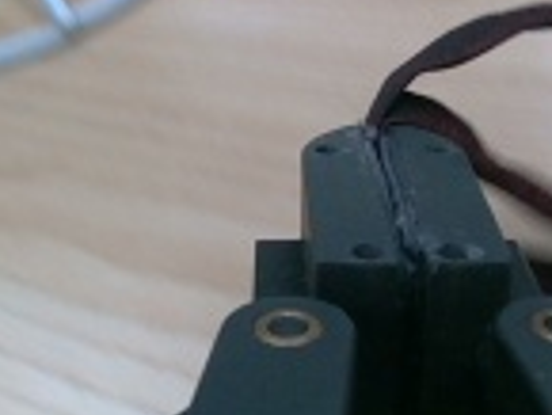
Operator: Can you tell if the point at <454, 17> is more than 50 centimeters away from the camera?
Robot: No
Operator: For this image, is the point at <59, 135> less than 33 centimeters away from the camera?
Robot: Yes
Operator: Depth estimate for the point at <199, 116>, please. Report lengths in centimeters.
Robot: Approximately 21.5 centimeters
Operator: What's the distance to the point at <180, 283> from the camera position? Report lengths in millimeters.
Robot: Approximately 182 millimeters
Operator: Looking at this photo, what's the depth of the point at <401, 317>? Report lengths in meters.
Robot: Approximately 0.083 meters
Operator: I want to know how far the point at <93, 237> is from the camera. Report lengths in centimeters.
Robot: Approximately 19.4 centimeters
